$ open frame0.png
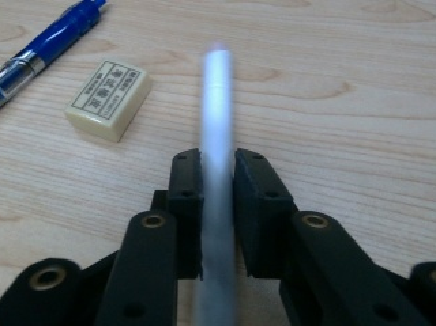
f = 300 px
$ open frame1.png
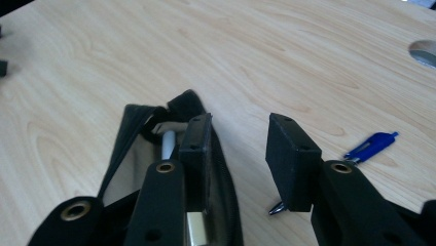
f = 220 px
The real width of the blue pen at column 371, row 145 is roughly 1.4 centimeters.
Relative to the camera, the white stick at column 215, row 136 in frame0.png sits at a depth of 10.2 centimeters.
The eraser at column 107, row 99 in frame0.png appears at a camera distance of 11.9 centimeters.
